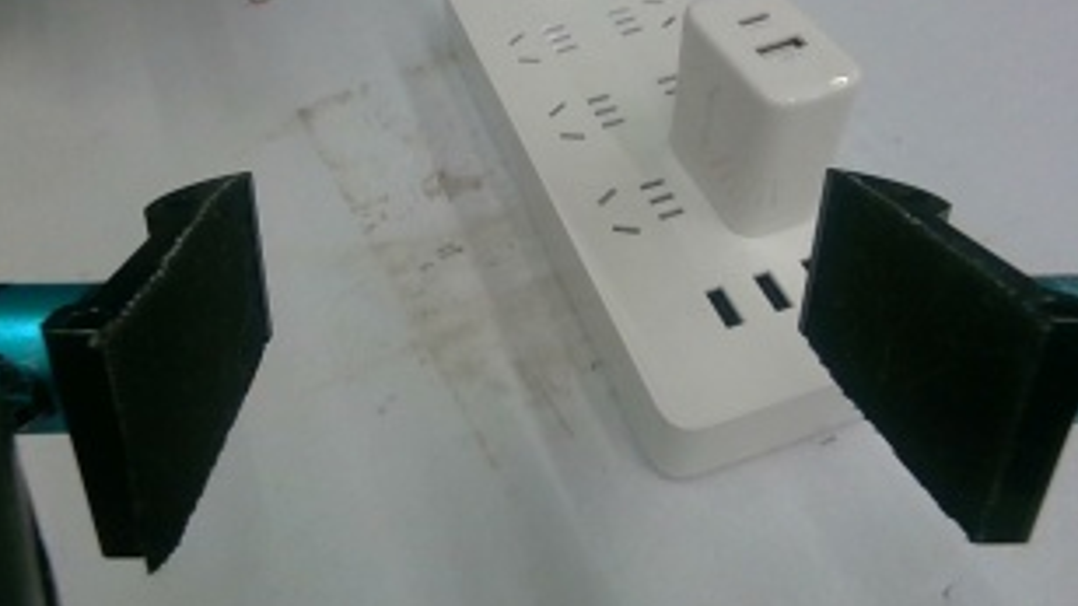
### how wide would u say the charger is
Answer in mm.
45 mm

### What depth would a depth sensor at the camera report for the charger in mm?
182 mm

